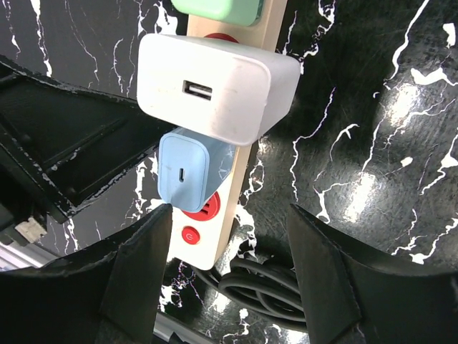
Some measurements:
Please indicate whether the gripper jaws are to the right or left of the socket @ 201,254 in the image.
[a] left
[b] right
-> [b] right
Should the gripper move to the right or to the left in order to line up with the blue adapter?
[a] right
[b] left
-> [b] left
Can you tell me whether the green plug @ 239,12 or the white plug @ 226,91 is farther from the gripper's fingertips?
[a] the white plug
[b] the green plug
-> [b] the green plug
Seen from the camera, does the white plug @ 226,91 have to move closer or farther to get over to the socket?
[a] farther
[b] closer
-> [a] farther
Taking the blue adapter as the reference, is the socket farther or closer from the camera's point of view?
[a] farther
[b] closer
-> [a] farther
